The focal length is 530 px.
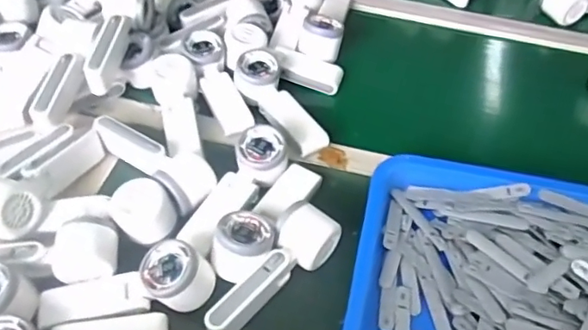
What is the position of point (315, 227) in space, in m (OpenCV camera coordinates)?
(0.023, 0.065, 0.540)

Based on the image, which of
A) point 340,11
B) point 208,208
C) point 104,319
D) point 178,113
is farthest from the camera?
point 340,11

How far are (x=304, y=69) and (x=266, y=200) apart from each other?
0.23 m

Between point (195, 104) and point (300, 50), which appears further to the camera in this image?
point (300, 50)

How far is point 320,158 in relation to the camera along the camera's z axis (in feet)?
2.16

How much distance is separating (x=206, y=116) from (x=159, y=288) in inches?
10.17

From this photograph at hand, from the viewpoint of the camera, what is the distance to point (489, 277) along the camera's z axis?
0.53 meters

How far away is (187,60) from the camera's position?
28.40 inches

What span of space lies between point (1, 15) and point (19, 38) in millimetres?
50

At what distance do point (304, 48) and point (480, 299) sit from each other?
43.2 cm

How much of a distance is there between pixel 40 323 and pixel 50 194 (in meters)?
0.15

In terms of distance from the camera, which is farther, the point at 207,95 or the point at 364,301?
the point at 207,95

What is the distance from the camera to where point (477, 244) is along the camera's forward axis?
558 millimetres

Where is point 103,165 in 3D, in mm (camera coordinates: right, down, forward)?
(-232, 1, 653)

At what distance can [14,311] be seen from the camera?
0.49 meters

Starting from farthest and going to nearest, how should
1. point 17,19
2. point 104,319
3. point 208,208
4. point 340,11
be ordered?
point 340,11
point 17,19
point 208,208
point 104,319

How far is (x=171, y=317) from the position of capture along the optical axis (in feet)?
1.70

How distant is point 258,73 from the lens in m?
0.71

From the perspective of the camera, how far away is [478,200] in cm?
59.8

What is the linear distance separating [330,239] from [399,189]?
125 mm

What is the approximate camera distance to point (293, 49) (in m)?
0.79

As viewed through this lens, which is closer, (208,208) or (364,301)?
(364,301)

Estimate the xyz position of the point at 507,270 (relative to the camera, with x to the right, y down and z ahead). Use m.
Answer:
(0.218, 0.109, 0.532)
